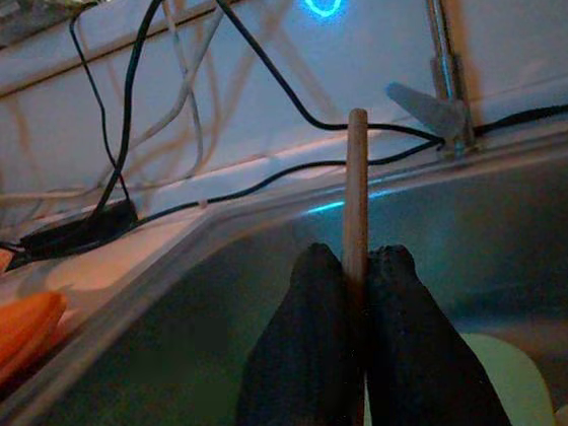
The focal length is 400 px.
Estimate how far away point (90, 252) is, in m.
0.44
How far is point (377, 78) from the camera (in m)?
0.40
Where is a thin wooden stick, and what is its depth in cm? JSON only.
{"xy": [355, 232], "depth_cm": 9.6}
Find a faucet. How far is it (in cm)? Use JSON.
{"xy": [447, 65], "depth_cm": 34.4}
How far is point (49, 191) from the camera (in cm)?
53.6
